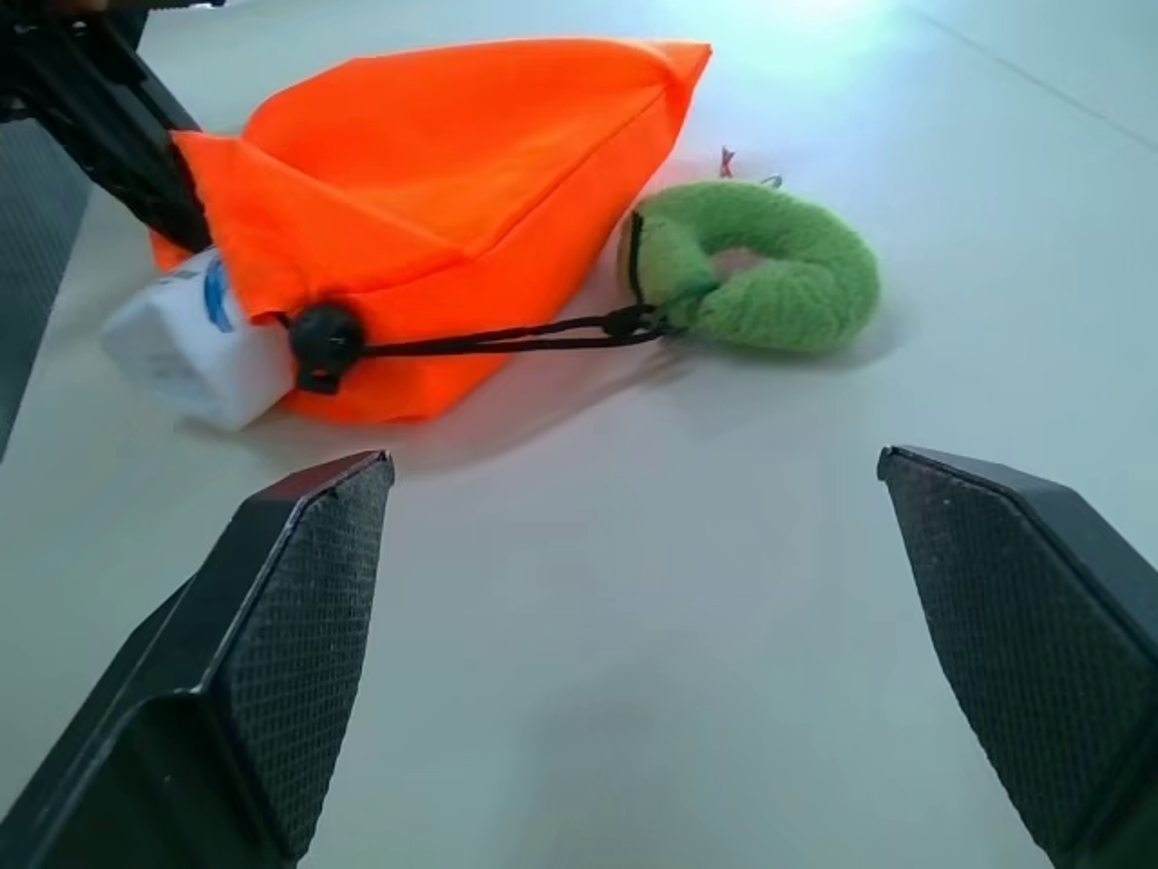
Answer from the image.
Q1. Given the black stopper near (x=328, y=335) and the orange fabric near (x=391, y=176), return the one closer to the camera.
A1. The black stopper

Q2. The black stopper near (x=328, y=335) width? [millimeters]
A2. About 16mm

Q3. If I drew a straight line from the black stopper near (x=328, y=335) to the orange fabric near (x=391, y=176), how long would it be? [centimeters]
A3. About 7.8cm

